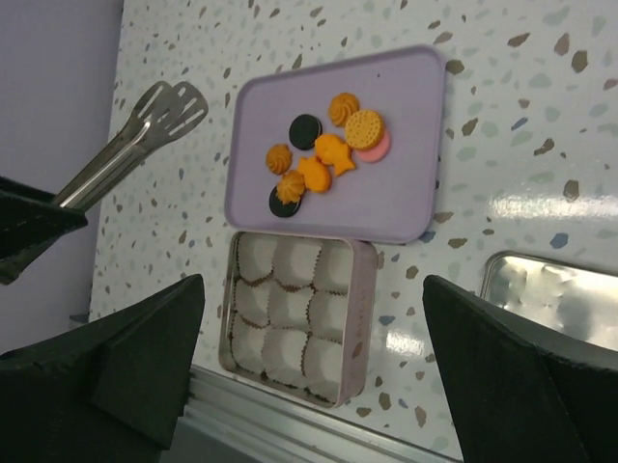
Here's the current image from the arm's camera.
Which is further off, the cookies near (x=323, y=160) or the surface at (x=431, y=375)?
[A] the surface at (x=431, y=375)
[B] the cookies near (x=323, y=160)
[B] the cookies near (x=323, y=160)

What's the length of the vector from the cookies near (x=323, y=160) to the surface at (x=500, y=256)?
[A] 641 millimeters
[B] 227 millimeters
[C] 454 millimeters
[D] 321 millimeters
[B] 227 millimeters

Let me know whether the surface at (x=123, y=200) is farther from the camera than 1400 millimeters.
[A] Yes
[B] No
[B] No

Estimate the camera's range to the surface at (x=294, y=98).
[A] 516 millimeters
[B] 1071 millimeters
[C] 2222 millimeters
[A] 516 millimeters

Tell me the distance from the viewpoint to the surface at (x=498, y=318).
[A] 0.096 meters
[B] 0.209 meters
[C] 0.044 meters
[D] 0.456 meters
[A] 0.096 meters

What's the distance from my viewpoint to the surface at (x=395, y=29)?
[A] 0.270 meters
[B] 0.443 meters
[B] 0.443 meters

